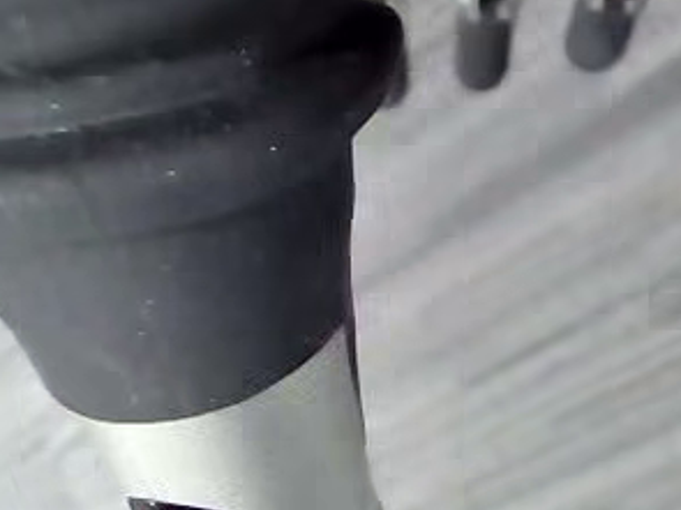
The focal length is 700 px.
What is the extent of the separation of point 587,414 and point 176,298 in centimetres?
55.7

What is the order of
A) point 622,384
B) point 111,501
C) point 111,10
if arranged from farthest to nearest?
point 111,501 > point 622,384 > point 111,10

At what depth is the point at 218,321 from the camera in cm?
7.7

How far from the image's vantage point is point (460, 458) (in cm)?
62.6

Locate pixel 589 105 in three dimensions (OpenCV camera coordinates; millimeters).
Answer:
(203, -121, 535)

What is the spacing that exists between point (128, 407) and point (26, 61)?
0.040 m

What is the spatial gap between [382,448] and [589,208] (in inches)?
11.58

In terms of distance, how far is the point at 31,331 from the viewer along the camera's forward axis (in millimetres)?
80

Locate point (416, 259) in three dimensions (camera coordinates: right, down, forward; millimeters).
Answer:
(69, 4, 621)

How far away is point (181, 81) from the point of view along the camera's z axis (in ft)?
0.204

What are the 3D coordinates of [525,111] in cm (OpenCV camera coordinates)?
(15.5, -12.0, 56.0)

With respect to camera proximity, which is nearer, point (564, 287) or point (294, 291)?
point (294, 291)

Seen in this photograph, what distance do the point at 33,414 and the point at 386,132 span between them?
533 mm

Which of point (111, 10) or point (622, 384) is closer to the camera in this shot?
point (111, 10)

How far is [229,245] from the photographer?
0.071 metres

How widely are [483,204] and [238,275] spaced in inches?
20.90

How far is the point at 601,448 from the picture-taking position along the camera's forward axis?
56.7 centimetres

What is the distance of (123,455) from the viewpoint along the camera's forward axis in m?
0.088

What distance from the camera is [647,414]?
54.7 cm

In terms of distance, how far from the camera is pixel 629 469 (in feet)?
1.834

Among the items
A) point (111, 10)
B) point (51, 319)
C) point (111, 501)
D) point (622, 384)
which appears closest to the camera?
point (111, 10)

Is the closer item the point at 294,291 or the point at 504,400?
the point at 294,291

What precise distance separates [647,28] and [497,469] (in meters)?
0.393
